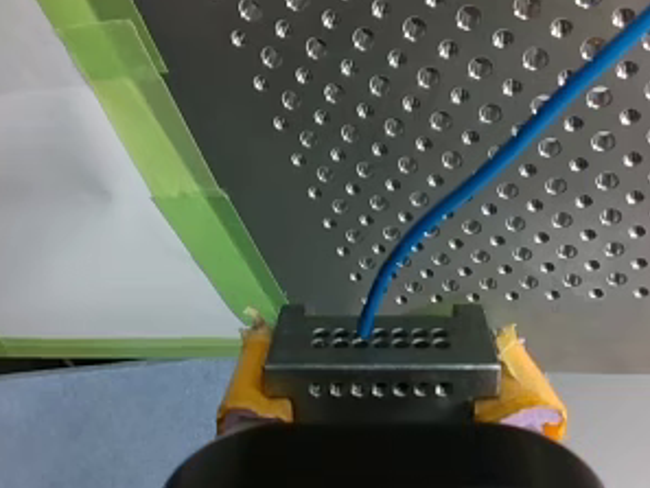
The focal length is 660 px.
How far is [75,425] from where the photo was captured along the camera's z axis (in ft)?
1.804

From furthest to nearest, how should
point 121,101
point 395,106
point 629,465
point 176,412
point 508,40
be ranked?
point 176,412 > point 629,465 > point 121,101 > point 395,106 > point 508,40

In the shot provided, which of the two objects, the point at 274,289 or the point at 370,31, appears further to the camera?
the point at 274,289

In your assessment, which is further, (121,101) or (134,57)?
(121,101)

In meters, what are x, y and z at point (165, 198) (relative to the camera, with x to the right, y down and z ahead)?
(-0.083, -0.024, 0.350)

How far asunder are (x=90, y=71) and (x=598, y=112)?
0.706ft

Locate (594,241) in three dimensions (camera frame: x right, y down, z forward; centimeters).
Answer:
(12.2, -0.1, 29.2)

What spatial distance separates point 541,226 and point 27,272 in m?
0.336

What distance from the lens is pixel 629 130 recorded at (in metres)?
0.247

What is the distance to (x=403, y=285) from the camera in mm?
350

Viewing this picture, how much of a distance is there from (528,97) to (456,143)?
3.6 centimetres

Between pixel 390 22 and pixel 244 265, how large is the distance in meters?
0.177

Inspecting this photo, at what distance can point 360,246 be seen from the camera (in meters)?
0.336

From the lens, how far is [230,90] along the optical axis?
0.287 m

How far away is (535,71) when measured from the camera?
0.241 meters

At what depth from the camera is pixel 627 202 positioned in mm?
271

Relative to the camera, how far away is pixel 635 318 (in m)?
0.321
